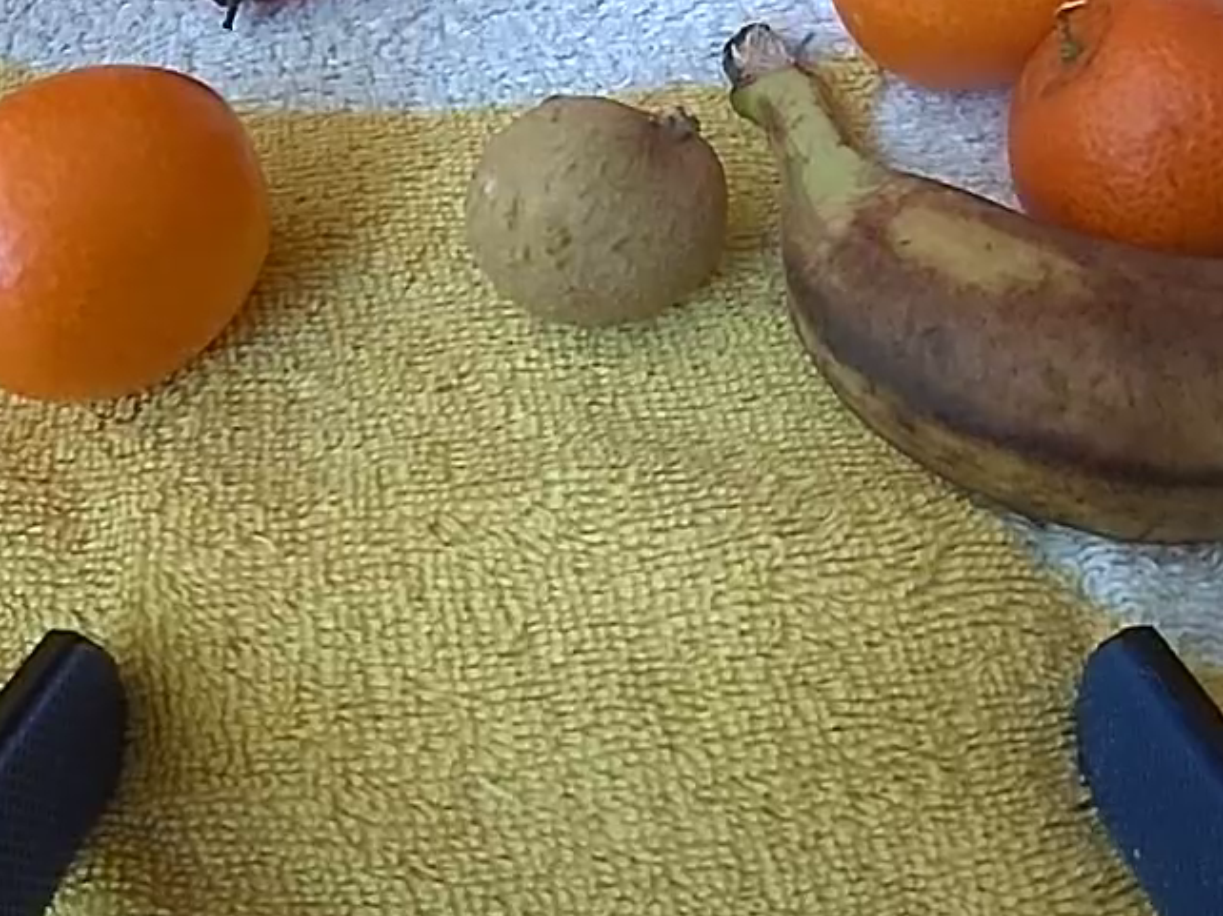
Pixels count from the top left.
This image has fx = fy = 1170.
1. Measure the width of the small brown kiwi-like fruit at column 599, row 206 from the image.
about 3 cm
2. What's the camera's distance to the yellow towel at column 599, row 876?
about 10 cm
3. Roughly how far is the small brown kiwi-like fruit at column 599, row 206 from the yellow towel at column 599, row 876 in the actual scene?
about 7 cm
